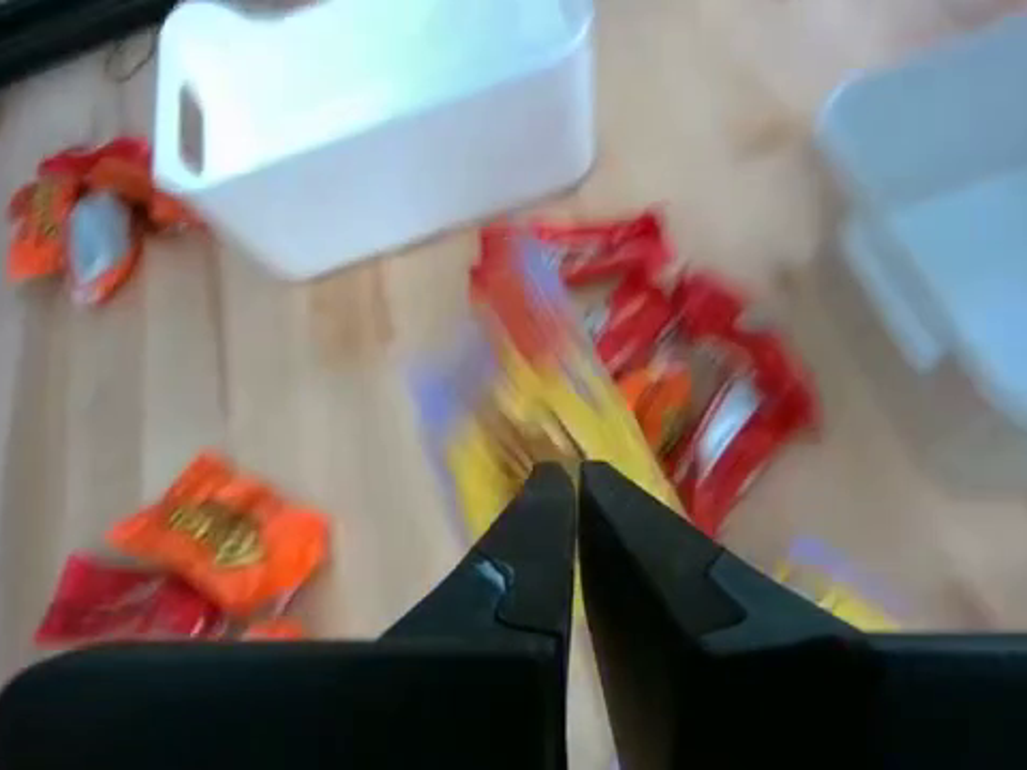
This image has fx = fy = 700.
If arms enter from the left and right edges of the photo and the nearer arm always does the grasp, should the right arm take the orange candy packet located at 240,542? No
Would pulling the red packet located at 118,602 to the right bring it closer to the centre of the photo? Yes
